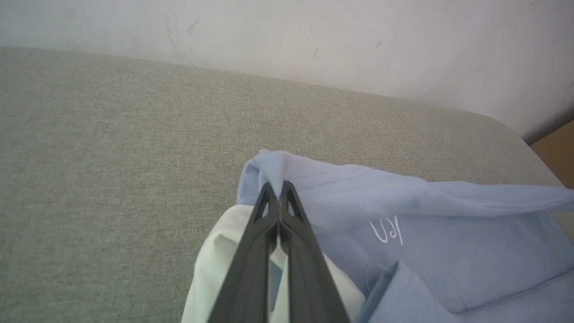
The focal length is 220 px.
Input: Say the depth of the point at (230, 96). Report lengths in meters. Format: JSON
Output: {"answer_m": 0.27}
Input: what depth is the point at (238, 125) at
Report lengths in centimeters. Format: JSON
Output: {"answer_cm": 24}
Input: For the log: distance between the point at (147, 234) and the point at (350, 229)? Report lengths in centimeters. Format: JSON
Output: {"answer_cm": 15}
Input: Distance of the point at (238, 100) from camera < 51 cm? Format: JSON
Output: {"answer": true}
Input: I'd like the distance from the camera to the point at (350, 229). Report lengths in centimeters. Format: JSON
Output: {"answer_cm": 18}
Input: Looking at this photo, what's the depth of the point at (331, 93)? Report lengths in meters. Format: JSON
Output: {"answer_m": 0.34}
